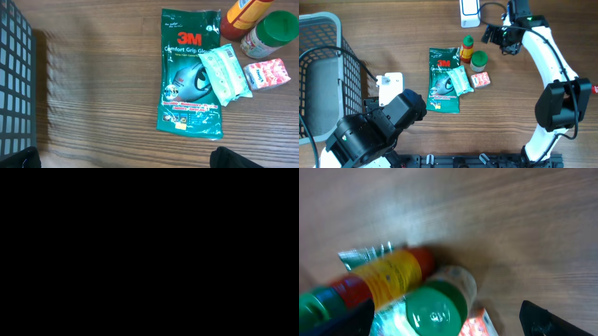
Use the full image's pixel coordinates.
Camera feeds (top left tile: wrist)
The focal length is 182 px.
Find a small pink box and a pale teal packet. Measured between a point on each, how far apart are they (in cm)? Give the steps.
Small pink box: pixel (266, 74), depth ≈ 37.7 cm
Pale teal packet: pixel (226, 74), depth ≈ 37.1 cm
Difference in the image plane ≈ 8.8 cm
Depth difference = 37.7 − 37.1 = 0.6 cm
Straight-line distance = √(difference in the image plane² + depth difference²) = √(8.8² + 0.6²) = 8.8 cm
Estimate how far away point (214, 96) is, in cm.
37.9
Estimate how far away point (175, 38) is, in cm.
42.0
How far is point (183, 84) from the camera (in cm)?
39.2
